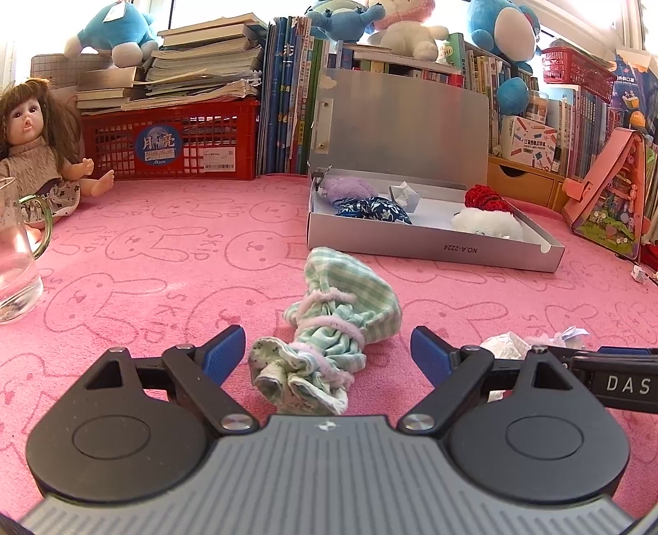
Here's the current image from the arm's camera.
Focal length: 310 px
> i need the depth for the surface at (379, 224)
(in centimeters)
~26.9 cm
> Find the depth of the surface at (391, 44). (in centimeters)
~47.3 cm
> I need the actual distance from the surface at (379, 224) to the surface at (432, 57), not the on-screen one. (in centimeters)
~42.4 cm
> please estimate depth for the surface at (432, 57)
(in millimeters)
~463 mm
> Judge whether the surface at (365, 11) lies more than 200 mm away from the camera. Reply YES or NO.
YES
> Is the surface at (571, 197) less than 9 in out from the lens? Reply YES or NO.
NO
